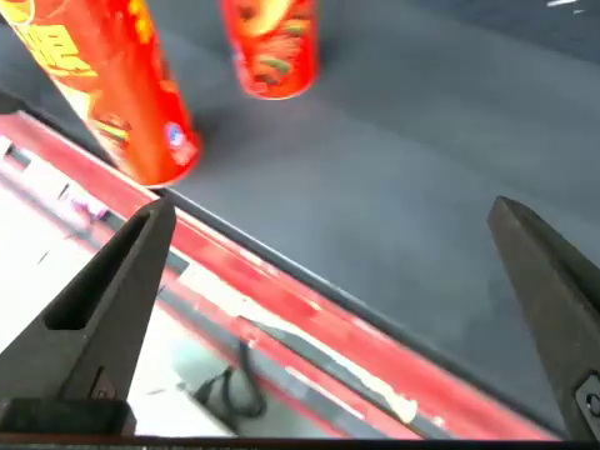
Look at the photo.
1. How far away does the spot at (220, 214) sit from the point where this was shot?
289 millimeters.
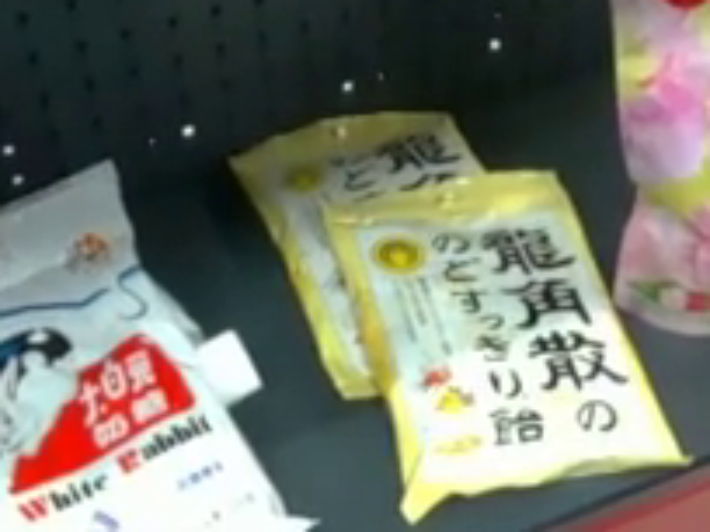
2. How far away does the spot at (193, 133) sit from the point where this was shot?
643 millimeters.
